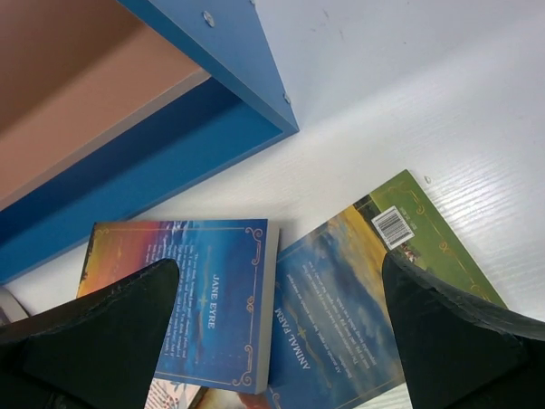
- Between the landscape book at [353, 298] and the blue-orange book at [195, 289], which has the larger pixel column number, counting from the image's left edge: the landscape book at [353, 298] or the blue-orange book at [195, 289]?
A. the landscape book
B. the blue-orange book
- A
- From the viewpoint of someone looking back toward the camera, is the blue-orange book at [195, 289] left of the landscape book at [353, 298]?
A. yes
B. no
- B
